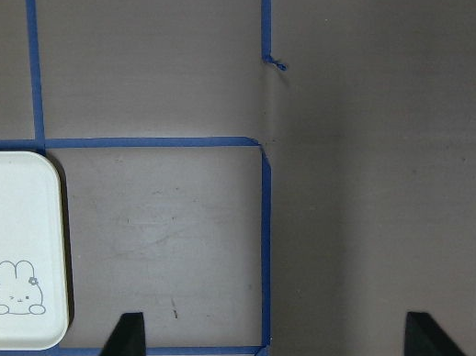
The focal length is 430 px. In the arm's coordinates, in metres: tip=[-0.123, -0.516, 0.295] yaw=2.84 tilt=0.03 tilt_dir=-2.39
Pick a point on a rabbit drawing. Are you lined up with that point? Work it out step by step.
Rabbit drawing: pixel (18, 294)
Where the gripper would land: (255, 195)
Offset right in the picture ≈ -0.267 m
Offset up in the picture ≈ -0.109 m
Picture right, in the arm's axes = (cos(yaw), sin(yaw)) = (cos(2.84), sin(2.84)) = (-0.955, 0.297)
Picture up, in the arm's axes = (-sin(yaw), cos(yaw)) = (-0.297, -0.955)
Move = offset right × picture right + offset up × picture up = -0.267 × (-0.955, 0.297) + (-0.109) × (-0.297, -0.955) = (0.287, 0.025) m
New position = tip + move = (-0.123, -0.516) + (0.287, 0.025) = (0.164, -0.491) m
Distance to move = √(0.287² + 0.025²) = 0.288 m
Lined up (within 0.02 m)? 0.288 ≥ 0.02, so no
